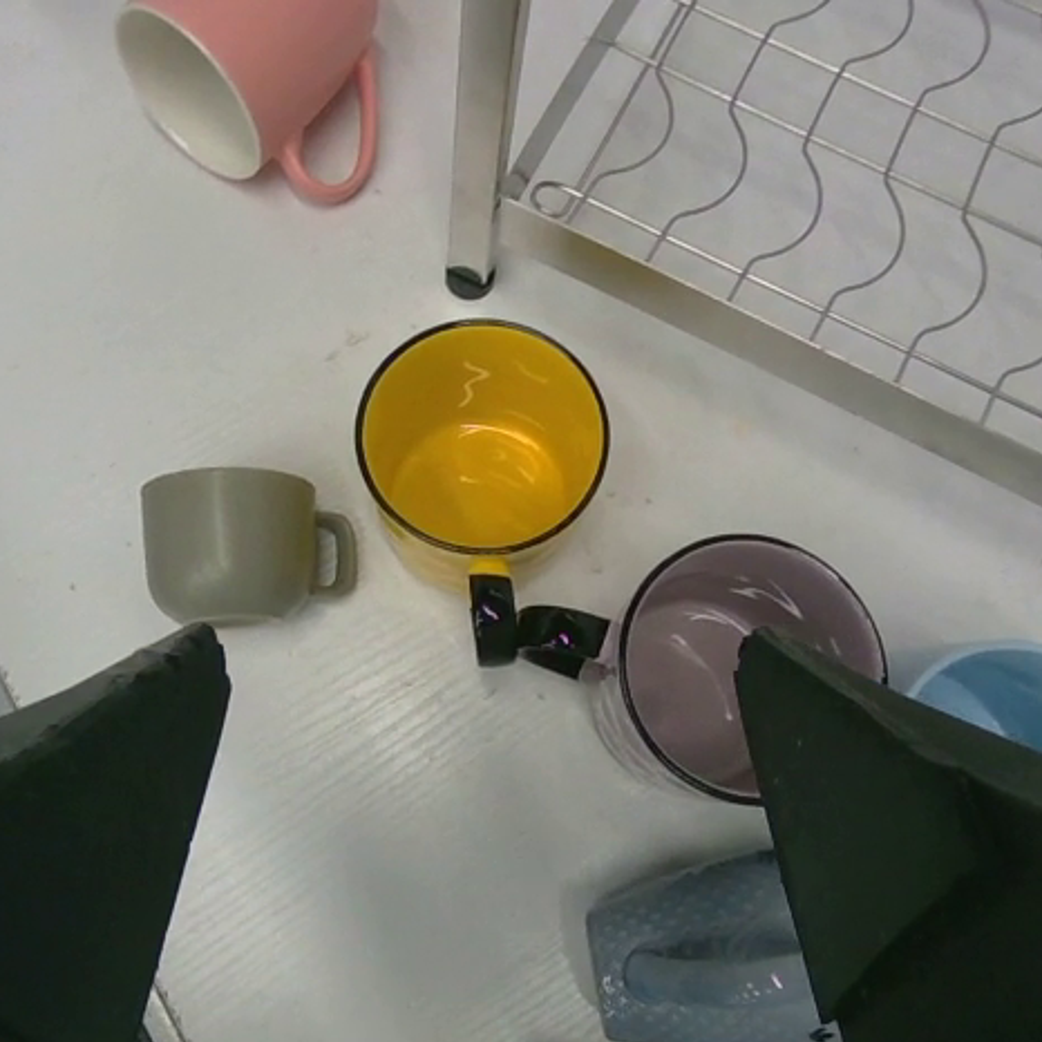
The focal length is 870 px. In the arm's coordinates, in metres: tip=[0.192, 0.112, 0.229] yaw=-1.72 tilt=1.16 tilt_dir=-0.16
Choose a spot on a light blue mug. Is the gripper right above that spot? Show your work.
Light blue mug: pixel (1036, 712)
Spot straight below the gripper: (471, 732)
Gap right in the picture ~ 0.196 m
Gap up in the picture ~ 0.002 m
Picture right, in the arm's axes = (cos(yaw), sin(yaw)) = (cos(-1.72), sin(-1.72)) = (-0.149, -0.989)
Picture up, in the arm's axes = (-sin(yaw), cos(yaw)) = (0.989, -0.149)
Move = gap right * picture right + gap up * picture up = 0.196 * (-0.149, -0.989) + 0.002 * (0.989, -0.149) = (-0.027, -0.194) m
Goal = tip + move = (0.192, 0.112) + (-0.027, -0.194) = (0.165, -0.082) m
Distance to move = sqrt((-0.027)**2 + (-0.194)**2) = 0.196 m
Lined up (within 0.02 m)? 0.196 >= 0.02, so no
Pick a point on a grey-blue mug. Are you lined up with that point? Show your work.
Grey-blue mug: pixel (701, 962)
Spot straight below the gripper: (471, 732)
Gap right in the picture ~ 0.072 m
Gap up in the picture ~ -0.076 m
Picture right, in the arm's axes = (cos(yaw), sin(yaw)) = (cos(-1.72), sin(-1.72)) = (-0.149, -0.989)
Picture up, in the arm's axes = (-sin(yaw), cos(yaw)) = (0.989, -0.149)
Move = gap right * picture right + gap up * picture up = 0.072 * (-0.149, -0.989) + (-0.076) * (0.989, -0.149) = (-0.086, -0.060) m
Goal = tip + move = (0.192, 0.112) + (-0.086, -0.060) = (0.106, 0.052) m
Distance to move = sqrt((-0.086)**2 + (-0.060)**2) = 0.105 m
Lined up (within 0.02 m)? 0.105 >= 0.02, so no
